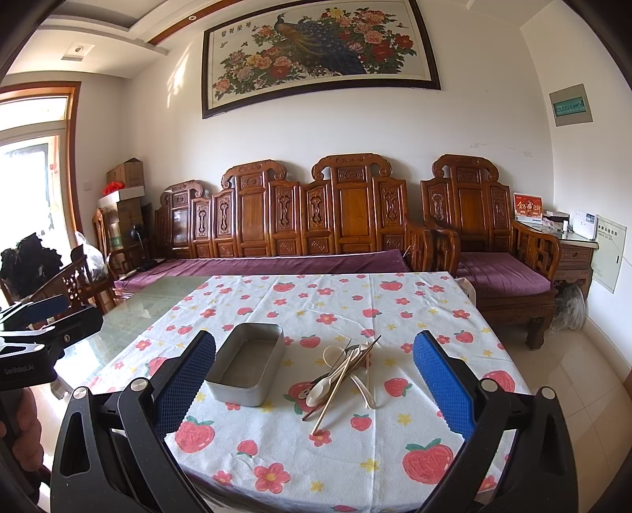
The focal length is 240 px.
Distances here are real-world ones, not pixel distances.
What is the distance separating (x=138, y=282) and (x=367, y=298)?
4.962 ft

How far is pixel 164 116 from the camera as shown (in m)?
1.61

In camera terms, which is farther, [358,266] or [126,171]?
[126,171]

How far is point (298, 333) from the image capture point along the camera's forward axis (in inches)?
23.87

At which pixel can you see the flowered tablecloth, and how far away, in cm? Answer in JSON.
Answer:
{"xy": [356, 300], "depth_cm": 74.2}

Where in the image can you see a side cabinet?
(573, 253)

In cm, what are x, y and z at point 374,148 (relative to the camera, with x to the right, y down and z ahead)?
(39.5, -78.1, 144.7)

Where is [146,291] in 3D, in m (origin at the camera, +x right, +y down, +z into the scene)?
(-0.799, 0.118, 0.956)

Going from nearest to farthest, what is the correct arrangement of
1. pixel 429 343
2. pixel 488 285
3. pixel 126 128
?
1. pixel 429 343
2. pixel 488 285
3. pixel 126 128

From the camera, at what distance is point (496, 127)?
1.17m

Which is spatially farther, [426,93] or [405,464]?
[426,93]

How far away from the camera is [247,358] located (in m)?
0.52

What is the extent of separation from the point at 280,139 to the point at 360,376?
160.2 centimetres

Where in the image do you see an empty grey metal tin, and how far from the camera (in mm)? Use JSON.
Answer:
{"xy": [247, 365], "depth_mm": 496}

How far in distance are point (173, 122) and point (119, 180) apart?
2.430ft

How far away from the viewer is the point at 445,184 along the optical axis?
1.37 meters

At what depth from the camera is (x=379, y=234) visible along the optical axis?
150.3 centimetres

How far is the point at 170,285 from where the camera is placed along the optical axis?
1003 millimetres

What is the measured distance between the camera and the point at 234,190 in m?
1.68

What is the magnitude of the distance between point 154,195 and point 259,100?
132.2cm
